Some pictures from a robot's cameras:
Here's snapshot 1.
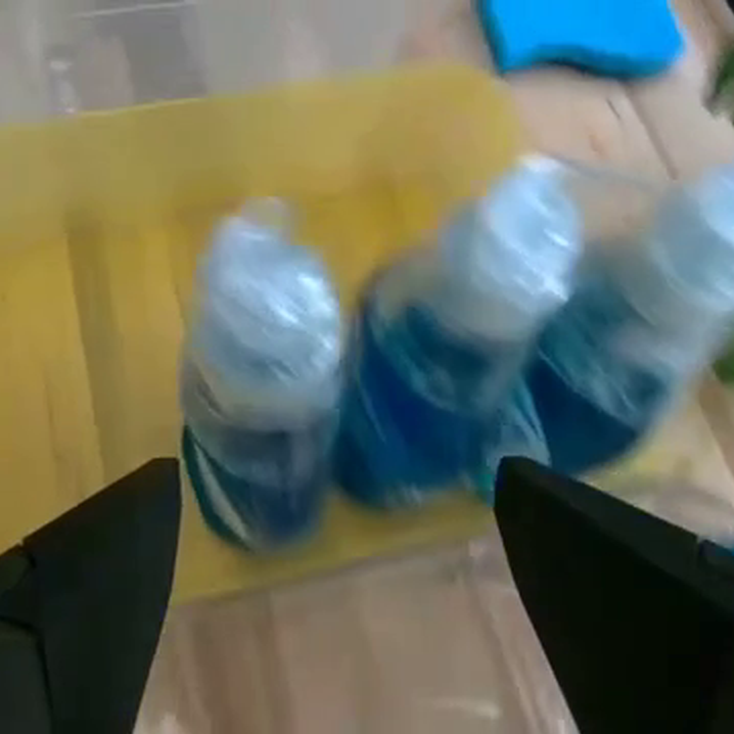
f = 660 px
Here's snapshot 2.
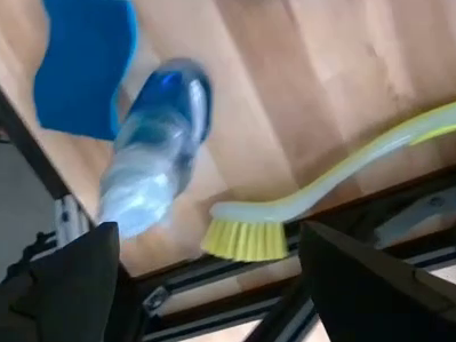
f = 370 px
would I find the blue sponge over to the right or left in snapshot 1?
right
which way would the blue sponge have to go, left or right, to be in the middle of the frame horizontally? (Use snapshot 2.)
right
